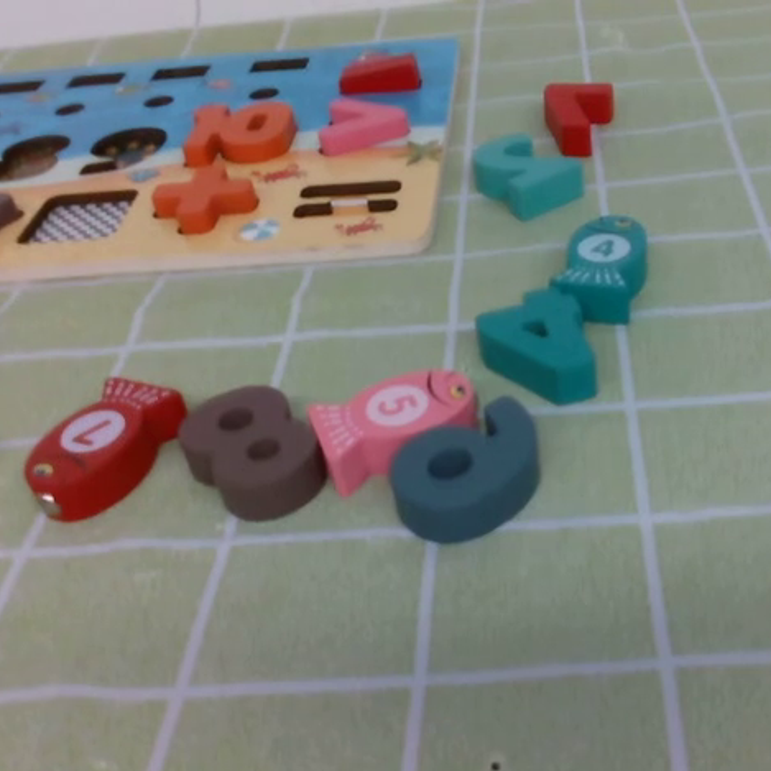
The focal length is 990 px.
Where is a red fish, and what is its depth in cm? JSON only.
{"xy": [87, 464], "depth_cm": 23.5}
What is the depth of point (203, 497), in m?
0.239
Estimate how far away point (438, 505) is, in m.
0.214
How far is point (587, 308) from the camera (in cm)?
27.9
